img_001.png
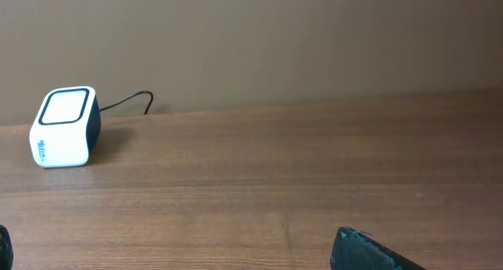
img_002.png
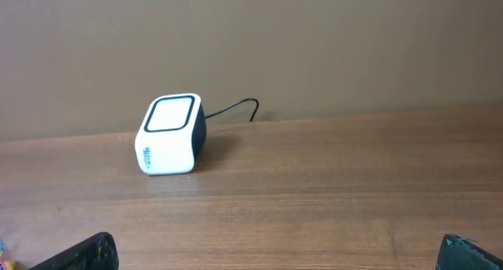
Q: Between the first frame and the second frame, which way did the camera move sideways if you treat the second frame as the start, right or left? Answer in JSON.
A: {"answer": "right"}
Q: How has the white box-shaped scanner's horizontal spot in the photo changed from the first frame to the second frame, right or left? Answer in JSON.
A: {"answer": "right"}
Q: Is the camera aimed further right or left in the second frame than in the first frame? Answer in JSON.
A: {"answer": "left"}
